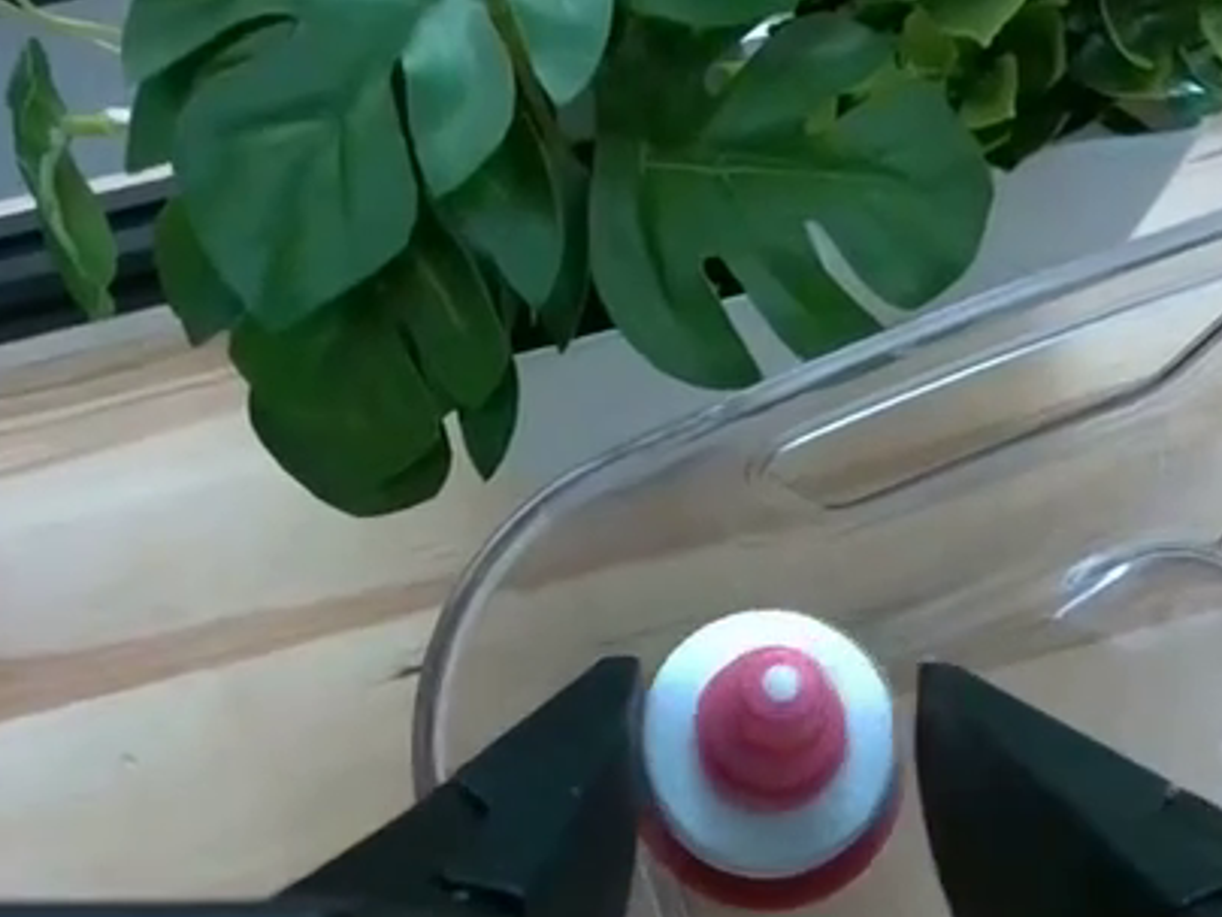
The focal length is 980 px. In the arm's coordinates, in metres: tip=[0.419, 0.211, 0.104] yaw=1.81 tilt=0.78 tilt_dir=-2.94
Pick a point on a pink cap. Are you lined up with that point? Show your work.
Pink cap: at (769, 727)
Spot straight below the gripper: (797, 712)
Offset right in the image ~ -0.004 m
Offset up in the image ~ -0.005 m
Image right, in the arm's axes = (cos(yaw), sin(yaw)) = (cos(1.81), sin(1.81)) = (-0.237, 0.972)
Image up, in the arm's axes = (-sin(yaw), cos(yaw)) = (-0.972, -0.237)
Move = offset right * image right + offset up * image up = -0.004 * (-0.237, 0.972) + (-0.005) * (-0.972, -0.237) = (0.006, -0.003) m
Goal = tip + move = (0.419, 0.211) + (0.006, -0.003) = (0.425, 0.208) m
Length of the move = sqrt(0.006**2 + (-0.003)**2) = 0.007 m
Lined up (within 0.02 m)? 0.007 < 0.02, so yes
